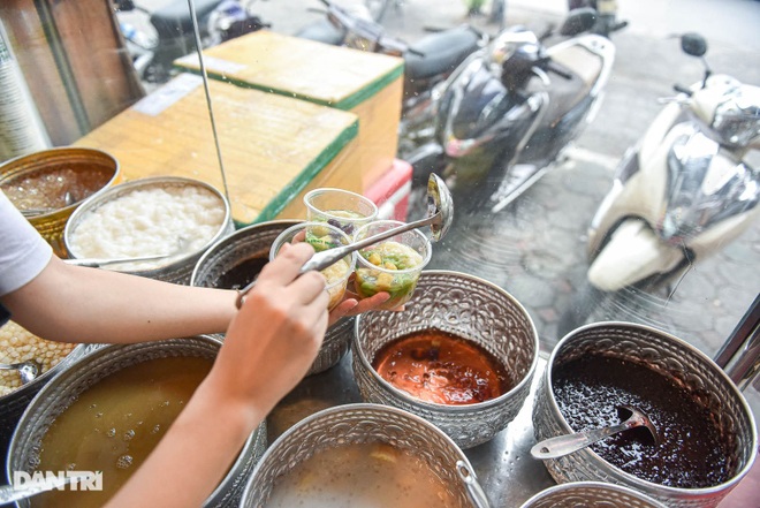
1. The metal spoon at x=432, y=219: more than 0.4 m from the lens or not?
Yep
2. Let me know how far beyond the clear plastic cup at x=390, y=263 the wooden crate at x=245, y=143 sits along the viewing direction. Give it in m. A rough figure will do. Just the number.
0.49
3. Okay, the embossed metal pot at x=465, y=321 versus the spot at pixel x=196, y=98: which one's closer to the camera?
embossed metal pot at x=465, y=321
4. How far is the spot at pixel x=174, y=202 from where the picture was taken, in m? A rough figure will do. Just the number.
0.96
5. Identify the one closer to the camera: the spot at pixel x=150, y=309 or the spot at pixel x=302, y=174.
spot at pixel x=150, y=309
